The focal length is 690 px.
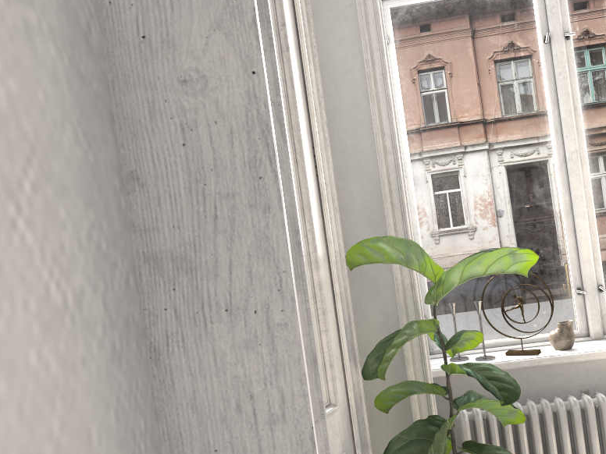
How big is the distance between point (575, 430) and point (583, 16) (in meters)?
2.07

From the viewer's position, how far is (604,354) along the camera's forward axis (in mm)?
3330

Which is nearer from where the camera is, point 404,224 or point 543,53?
point 404,224

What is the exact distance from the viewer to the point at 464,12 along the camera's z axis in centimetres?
369

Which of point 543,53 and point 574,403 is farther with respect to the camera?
point 543,53

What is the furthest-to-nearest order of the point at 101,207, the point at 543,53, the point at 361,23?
the point at 543,53 → the point at 361,23 → the point at 101,207

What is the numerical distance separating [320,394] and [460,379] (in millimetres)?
2301

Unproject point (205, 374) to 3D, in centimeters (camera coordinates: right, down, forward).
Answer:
(-3, 5, 23)

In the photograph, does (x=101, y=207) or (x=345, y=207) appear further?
(x=345, y=207)

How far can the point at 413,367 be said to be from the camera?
3170mm

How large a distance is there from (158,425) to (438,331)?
2582 millimetres

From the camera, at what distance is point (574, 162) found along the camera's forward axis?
3600 millimetres

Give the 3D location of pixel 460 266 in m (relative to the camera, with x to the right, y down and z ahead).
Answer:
(0.61, 0.15, 2.70)

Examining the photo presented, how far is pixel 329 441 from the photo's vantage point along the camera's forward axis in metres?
1.31

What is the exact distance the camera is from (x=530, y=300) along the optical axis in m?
3.65

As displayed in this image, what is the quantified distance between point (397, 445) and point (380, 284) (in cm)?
84

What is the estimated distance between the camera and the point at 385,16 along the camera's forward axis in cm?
369

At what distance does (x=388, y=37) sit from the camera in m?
3.69

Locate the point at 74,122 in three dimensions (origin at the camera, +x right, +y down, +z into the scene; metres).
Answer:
(-0.06, -0.03, 0.19)

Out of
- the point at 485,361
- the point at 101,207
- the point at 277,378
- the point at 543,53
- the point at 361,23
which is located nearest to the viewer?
the point at 101,207

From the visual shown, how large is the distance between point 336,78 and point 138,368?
3.09 metres

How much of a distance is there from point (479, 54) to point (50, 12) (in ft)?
12.2

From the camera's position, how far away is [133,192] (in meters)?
0.23
